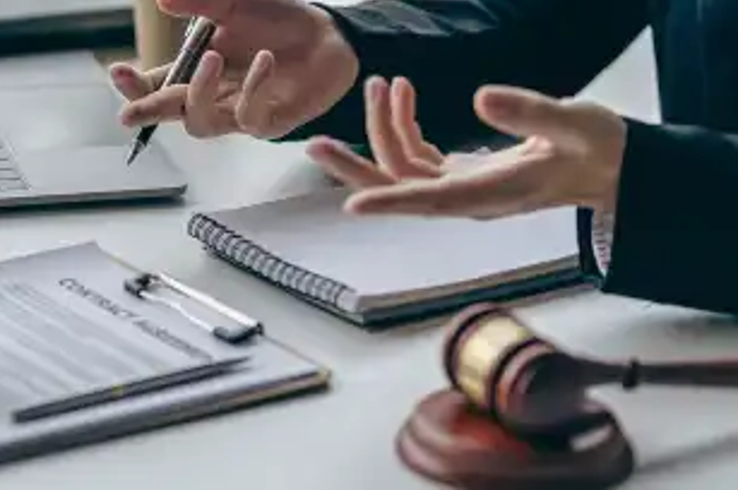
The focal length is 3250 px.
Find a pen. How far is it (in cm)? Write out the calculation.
Position in the image: (126, 390)
Edge pixels: (13, 419), (246, 359)
Size in the image = sqrt((246 - 13)**2 + (419 - 359)**2) = 241 px
True size ~ 11.9 cm
Distance = focal length * true size / size in the image = 3250 * 11.9 / 241 = 160.5 cm
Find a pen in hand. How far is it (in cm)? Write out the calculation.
Position in the image: (179, 73)
Edge pixels: (131, 164), (207, 20)
Size in the image = sqrt((207 - 131)**2 + (164 - 20)**2) = 163 px
True size ~ 9.5 cm
Distance = focal length * true size / size in the image = 3250 * 9.5 / 163 = 189.4 cm
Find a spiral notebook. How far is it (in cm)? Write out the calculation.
Position in the image: (390, 258)
Edge pixels: (188, 229), (578, 267)
Size in the image = sqrt((578 - 188)**2 + (267 - 229)**2) = 392 px
True size ~ 20.9 cm
Distance = focal length * true size / size in the image = 3250 * 20.9 / 392 = 173.3 cm
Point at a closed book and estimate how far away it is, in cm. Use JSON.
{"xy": [3, 3], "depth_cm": 226.7}
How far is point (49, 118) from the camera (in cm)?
205.7
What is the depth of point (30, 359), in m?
1.631
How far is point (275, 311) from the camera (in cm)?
171.3
